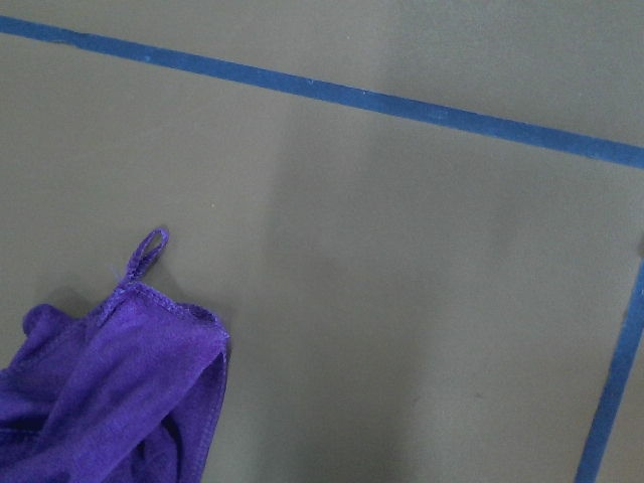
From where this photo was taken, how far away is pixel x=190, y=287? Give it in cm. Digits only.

27.3

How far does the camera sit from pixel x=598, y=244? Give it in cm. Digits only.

23.5

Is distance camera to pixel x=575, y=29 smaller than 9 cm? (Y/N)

N

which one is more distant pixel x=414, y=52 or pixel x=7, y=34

pixel x=7, y=34

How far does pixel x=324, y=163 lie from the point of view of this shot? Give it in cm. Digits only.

25.6

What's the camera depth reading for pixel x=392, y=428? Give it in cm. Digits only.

25.7

